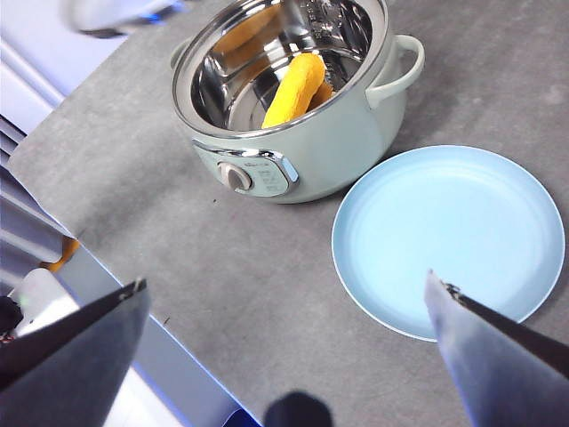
In the image, should the yellow corn at (298, 84) move up or down to reach the plate at (449, 235)? Answer: Down
quick one: does the yellow corn at (298, 84) move right or left to get to the plate at (449, 235)? Answer: Right
